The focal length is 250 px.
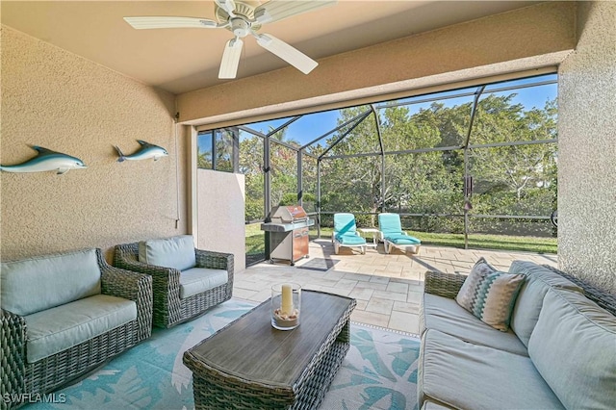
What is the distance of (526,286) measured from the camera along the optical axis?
1.78m

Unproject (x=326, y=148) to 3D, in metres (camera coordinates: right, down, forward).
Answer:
(0.54, -1.61, 7.28)

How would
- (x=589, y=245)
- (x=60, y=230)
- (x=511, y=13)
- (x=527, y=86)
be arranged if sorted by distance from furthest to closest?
(x=527, y=86) → (x=60, y=230) → (x=511, y=13) → (x=589, y=245)

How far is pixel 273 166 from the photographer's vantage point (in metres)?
5.56

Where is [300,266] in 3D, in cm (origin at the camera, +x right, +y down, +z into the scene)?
(-14, 122, 508)

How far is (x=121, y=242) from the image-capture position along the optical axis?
3107 mm

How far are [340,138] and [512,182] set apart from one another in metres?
4.20

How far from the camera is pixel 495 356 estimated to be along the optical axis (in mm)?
1470

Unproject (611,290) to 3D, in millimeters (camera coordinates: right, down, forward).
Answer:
(1811, 508, 1521)

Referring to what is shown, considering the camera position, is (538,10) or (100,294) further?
(100,294)

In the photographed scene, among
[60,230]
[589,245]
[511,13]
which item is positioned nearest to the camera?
[589,245]

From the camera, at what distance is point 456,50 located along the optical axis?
89.0 inches

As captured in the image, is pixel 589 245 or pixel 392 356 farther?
pixel 392 356

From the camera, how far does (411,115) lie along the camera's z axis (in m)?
6.41

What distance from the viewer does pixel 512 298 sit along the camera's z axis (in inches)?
70.5

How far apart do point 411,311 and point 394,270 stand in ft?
5.46

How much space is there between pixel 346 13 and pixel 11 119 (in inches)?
121

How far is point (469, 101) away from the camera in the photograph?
218 inches

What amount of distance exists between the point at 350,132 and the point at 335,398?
6101 mm

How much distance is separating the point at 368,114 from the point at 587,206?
4767mm

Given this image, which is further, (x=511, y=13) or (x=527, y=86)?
(x=527, y=86)

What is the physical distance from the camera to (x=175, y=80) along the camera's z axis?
3322 millimetres

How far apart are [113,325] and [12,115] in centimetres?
206
